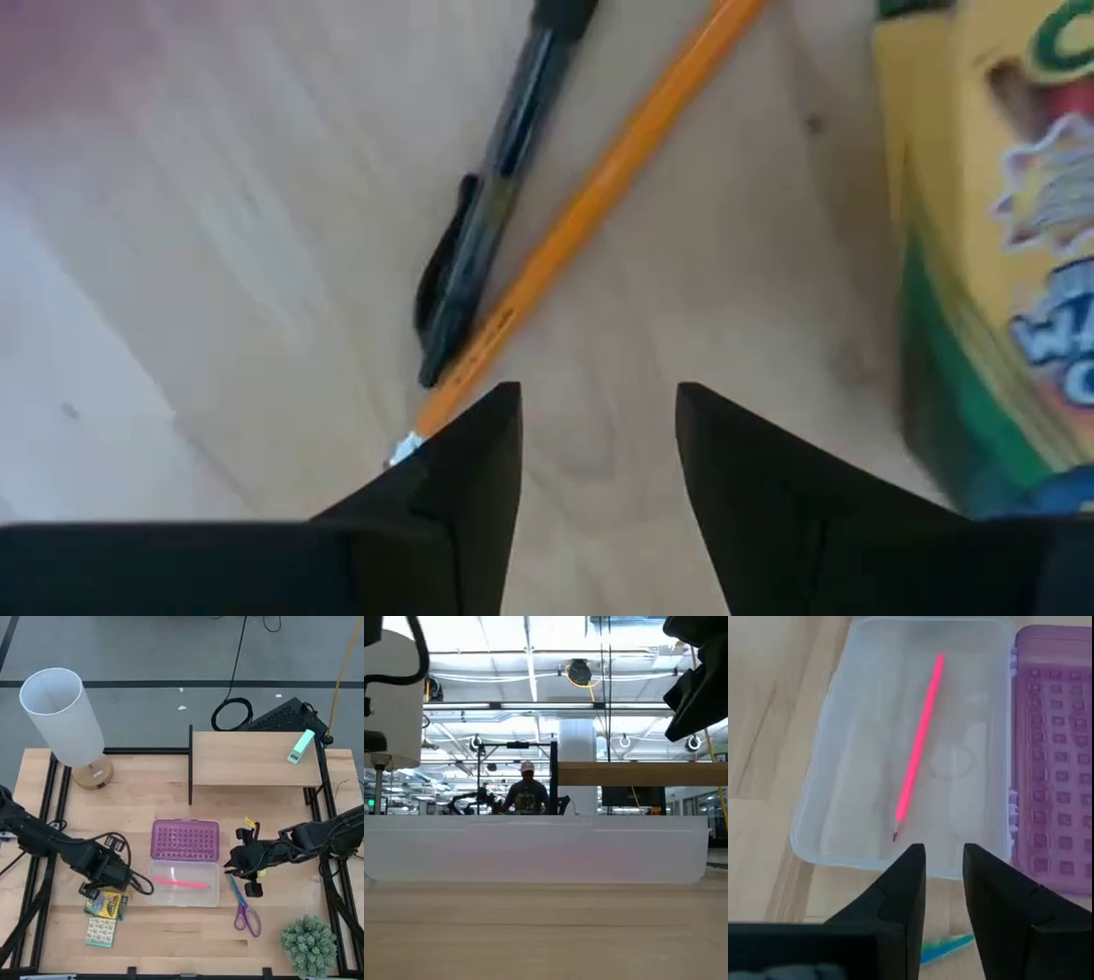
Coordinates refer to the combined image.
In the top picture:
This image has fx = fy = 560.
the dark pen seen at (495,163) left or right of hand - Left.
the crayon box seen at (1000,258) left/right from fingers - Right by 6.6 cm.
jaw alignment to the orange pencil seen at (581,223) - Left by 0.3 cm; up by 3.1 cm.
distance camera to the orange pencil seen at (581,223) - 12.7 cm.
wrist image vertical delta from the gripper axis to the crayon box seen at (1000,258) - Up by 3.3 cm.
